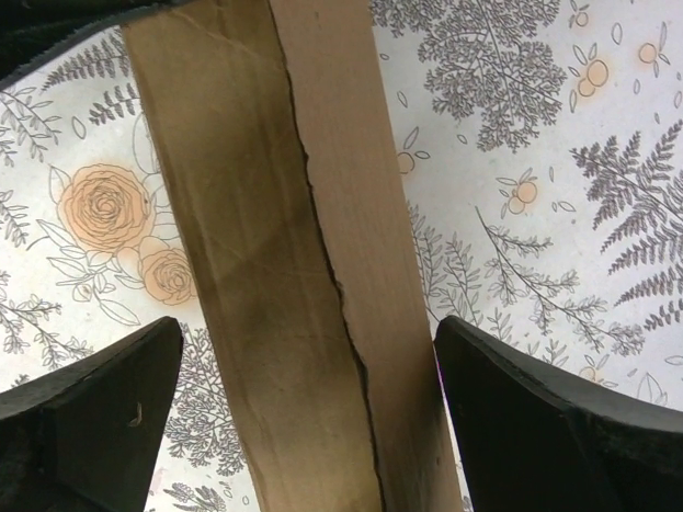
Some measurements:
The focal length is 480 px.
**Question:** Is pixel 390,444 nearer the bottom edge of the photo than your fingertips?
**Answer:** Yes.

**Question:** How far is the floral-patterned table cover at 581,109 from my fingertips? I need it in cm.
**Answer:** The floral-patterned table cover at 581,109 is 16.8 cm away.

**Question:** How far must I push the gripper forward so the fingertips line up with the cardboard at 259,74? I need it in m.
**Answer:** The cardboard at 259,74: 0.022 m.

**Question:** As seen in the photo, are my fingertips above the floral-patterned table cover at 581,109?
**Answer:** No.

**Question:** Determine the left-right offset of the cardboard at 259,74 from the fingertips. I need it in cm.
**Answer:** That's 1.1 cm to the left.

